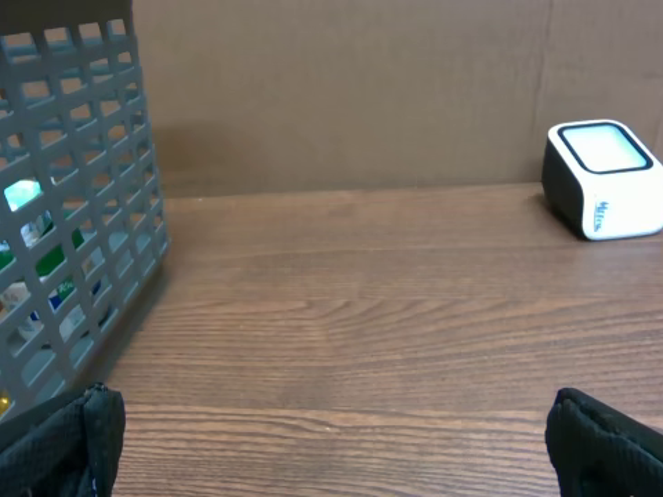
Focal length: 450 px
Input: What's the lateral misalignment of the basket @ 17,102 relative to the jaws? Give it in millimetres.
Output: left: 163
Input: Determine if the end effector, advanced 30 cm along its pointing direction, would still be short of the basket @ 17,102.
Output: no
